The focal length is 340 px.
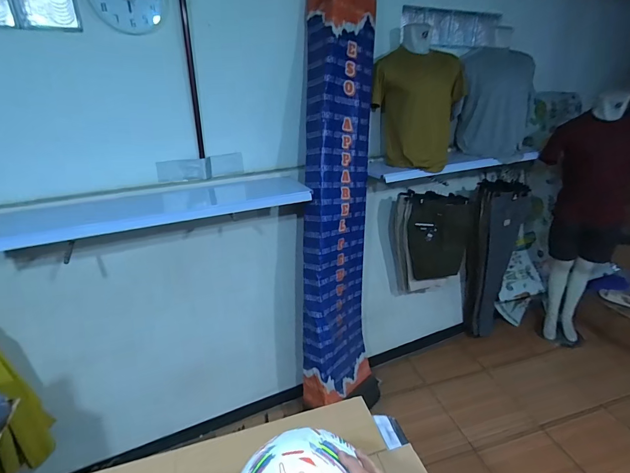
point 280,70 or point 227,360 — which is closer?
point 280,70

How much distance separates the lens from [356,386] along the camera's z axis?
1.814m

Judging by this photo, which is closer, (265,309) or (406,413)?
(265,309)

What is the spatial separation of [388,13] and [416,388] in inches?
80.75

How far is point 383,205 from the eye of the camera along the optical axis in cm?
196.9

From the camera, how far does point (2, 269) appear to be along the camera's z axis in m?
1.352

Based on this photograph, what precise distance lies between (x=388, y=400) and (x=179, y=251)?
1.524 meters

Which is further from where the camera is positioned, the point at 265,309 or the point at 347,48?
the point at 265,309

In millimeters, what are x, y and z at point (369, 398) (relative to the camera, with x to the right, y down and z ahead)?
(303, 906, 1922)

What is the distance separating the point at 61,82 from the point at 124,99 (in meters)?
0.224

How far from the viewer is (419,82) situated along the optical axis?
151.3 centimetres

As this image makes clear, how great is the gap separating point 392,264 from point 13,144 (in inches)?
73.74

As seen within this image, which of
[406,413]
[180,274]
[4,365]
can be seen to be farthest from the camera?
[406,413]

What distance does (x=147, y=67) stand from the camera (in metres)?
1.453

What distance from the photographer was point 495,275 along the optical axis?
2.155 metres

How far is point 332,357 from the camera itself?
165.3cm

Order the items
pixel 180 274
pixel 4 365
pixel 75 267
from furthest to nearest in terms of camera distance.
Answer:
pixel 180 274, pixel 75 267, pixel 4 365

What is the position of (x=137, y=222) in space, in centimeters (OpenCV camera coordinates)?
(-80.9, -6.6, 156.6)

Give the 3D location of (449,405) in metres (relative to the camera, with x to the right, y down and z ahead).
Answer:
(0.729, 0.912, 1.856)

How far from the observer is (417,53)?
161.2cm

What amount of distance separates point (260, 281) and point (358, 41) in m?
1.211

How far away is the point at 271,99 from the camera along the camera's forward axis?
1.580m

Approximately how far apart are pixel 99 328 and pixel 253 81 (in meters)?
1.303
